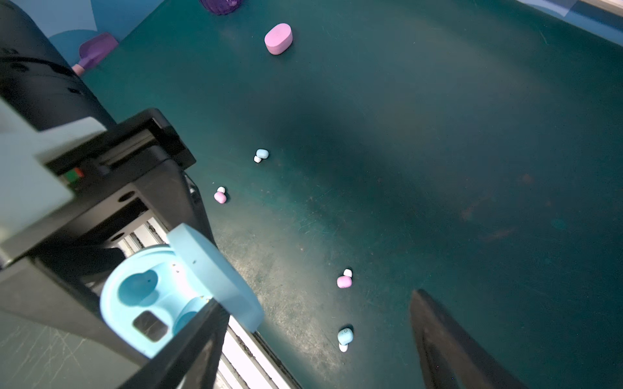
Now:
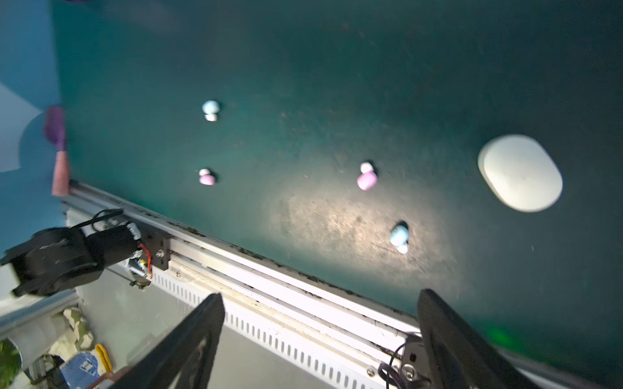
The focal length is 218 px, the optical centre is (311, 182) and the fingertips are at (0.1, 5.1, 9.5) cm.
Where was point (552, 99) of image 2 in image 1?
[460, 302]
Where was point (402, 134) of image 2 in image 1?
[379, 266]
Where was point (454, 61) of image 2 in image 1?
[424, 246]
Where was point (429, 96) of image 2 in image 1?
[404, 254]
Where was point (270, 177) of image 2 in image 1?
[273, 230]
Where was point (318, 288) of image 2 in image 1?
[255, 345]
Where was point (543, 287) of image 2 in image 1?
out of view
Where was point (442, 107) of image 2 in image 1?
[407, 266]
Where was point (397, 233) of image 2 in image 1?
[345, 333]
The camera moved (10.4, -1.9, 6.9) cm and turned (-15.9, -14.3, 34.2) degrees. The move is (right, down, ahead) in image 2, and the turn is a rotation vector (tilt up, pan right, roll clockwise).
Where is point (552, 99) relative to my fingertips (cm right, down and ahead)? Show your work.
Match in image 1: (460, 302)
Lens distortion: small, but non-square pixels can throw off triangulation
Depth by eye ~ 17.9 cm
Right of the camera ~ 19.8 cm
Down from the camera ~ -6.4 cm
From the fingertips = (right, down, depth) - fingertips = (19.8, -6.4, 17.9) - (0.1, 5.1, 9.5) = (19.7, -11.5, 8.4) cm
If I closed now, would that point be between the fingertips? no
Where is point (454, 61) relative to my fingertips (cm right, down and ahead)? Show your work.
Match in image 1: (424, 246)
Lens distortion: small, but non-square pixels can throw off triangulation
Depth by eye ~ 20.1 cm
Right of the camera ~ 13.2 cm
Down from the camera ~ -10.4 cm
From the fingertips = (right, down, depth) - fingertips = (13.2, -10.4, 20.1) - (0.1, 5.1, 9.5) = (13.1, -15.5, 10.6) cm
If I closed now, would that point be between the fingertips? no
